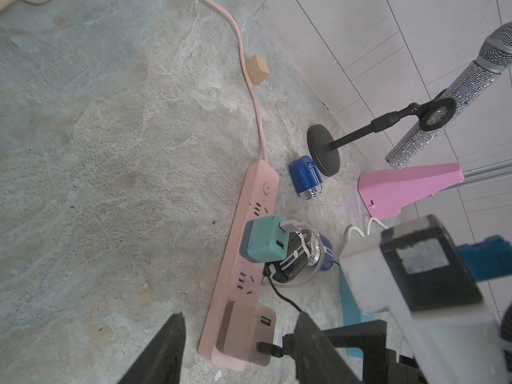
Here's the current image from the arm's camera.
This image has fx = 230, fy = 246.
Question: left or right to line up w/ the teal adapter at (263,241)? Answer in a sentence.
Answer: Relative to the end effector, the teal adapter at (263,241) falls on the right.

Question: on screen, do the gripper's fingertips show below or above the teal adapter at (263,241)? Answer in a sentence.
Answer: The gripper's fingertips appear below the teal adapter at (263,241) in the photo.

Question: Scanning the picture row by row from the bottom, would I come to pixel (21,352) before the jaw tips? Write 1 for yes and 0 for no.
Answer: 1.

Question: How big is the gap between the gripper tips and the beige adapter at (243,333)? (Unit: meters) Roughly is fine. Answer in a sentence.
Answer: The distance separating the beige adapter at (243,333) from the fingertips is 0.13 m.

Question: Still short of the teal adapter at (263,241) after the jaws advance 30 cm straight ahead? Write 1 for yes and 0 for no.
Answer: 0

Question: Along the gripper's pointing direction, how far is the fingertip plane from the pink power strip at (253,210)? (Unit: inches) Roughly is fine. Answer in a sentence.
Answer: The gripper's remaining advance to be level with the pink power strip at (253,210) is 7 in.

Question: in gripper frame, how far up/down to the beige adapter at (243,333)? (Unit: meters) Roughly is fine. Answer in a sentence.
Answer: The TCP, moving up or down in the gripper's frame to center on the beige adapter at (243,333), needs to go 0.11 m down.

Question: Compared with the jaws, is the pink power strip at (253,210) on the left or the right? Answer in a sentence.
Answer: The pink power strip at (253,210) is positioned to the gripper's right.

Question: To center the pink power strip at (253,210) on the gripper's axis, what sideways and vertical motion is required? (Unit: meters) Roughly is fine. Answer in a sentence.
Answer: To center the pink power strip at (253,210) on the tool axis, the gripper moves 0.02 m to the right and 0.06 m down.

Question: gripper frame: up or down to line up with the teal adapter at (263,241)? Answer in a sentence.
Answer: In the end effector's frame, the vertical direction toward the teal adapter at (263,241) is down.

